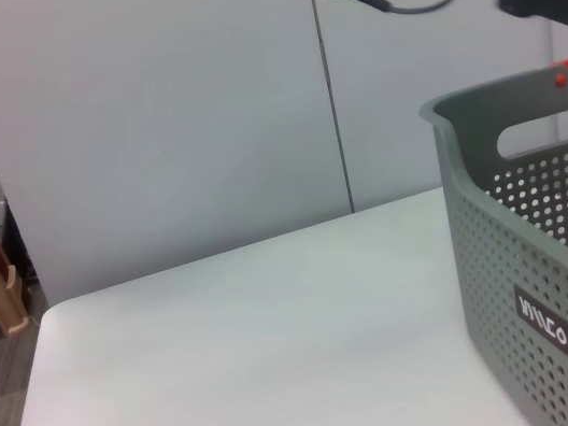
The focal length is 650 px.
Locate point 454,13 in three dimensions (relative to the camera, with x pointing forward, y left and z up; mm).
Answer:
(751, -196, 229)

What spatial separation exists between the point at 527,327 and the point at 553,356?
0.082 feet

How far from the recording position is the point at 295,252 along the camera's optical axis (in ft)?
2.436

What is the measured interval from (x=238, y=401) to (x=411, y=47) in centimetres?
45.8

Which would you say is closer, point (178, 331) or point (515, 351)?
point (515, 351)

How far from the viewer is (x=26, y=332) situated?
86.75 inches

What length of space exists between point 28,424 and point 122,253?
27.4 cm

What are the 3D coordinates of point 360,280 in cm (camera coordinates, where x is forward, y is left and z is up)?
(65.1, -7.7, -6.7)

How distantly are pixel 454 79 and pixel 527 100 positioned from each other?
0.954 ft

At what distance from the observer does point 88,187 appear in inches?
29.72

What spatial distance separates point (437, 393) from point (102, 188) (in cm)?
45.6

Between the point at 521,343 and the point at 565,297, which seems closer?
the point at 565,297

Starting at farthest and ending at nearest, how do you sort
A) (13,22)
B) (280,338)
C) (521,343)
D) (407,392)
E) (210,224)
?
(210,224) > (13,22) > (280,338) > (407,392) > (521,343)

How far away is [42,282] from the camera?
30.91 inches

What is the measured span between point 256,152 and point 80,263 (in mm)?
249

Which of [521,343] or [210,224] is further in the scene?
[210,224]

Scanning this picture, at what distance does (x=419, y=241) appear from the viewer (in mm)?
701

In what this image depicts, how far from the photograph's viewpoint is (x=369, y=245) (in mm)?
719

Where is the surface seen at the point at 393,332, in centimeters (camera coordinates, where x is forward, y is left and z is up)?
(55.7, -9.3, -10.2)

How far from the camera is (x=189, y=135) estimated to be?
0.754 metres

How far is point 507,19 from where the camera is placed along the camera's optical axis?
0.765 meters

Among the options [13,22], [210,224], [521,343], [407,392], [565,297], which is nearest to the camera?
[565,297]

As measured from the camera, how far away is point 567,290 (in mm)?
324
